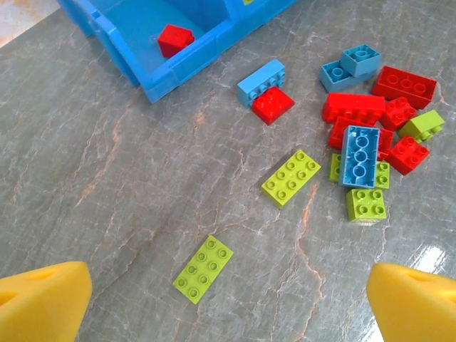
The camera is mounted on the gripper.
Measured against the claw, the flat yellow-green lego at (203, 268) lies left.
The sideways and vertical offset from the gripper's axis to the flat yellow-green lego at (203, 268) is 0.025 m left and 0.145 m down.
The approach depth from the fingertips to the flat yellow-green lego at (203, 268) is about 0.147 m.
